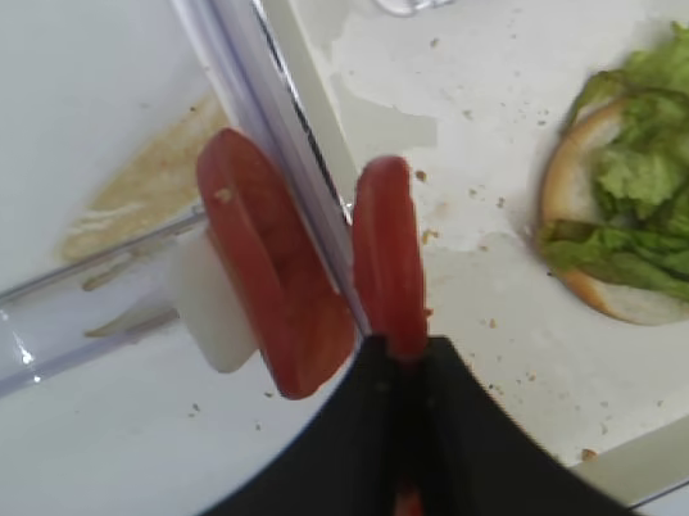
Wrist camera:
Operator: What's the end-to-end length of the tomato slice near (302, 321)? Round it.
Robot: 8 cm
